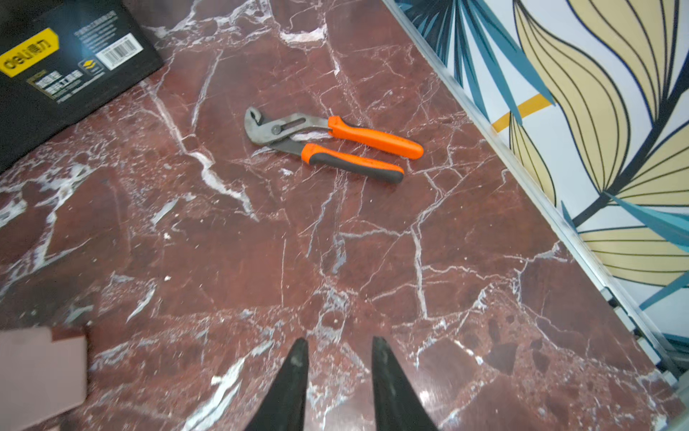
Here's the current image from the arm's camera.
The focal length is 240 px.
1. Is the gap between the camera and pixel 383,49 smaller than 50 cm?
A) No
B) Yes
B
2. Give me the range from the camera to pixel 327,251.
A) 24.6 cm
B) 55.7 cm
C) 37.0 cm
A
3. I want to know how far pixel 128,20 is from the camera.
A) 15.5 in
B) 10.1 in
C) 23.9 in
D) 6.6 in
B
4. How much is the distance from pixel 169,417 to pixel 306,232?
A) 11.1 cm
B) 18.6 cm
B
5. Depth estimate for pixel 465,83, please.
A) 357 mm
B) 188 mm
A
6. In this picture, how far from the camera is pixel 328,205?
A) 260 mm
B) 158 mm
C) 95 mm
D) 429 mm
A
